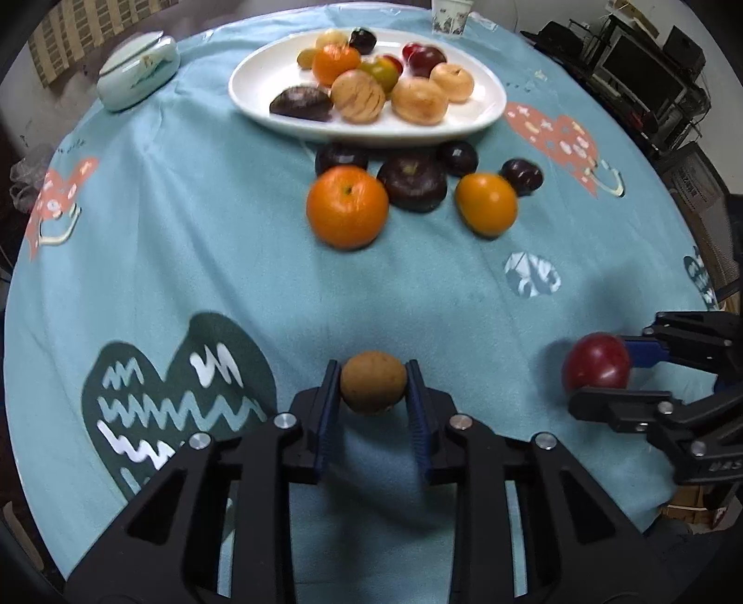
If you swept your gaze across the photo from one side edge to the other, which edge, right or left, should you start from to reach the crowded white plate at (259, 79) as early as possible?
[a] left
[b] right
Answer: [a] left
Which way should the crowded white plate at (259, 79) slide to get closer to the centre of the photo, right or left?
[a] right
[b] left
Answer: [a] right
